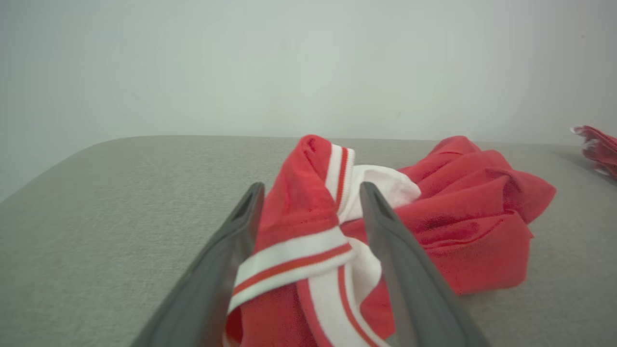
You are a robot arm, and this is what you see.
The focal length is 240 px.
Q: Depth to the surface at (499, 67), please. Give it in millimeters.
A: Its depth is about 505 millimetres.
Q: What is the depth separation between the surface at (508, 298) and the surface at (360, 137), the farther of the two in millimeters?
A: About 406 millimetres.
Q: Which is closer to the camera if you compare the surface at (147, 157) and the surface at (128, 321)?
A: Pretty sure it's the surface at (128, 321).
Q: What is the distance between the camera and the surface at (73, 97) in millimeters?
A: Roughly 481 millimetres from the viewpoint.
Q: At what distance from the camera does the surface at (559, 85) appear in millimeters?
A: The camera is 530 millimetres from the surface at (559, 85).
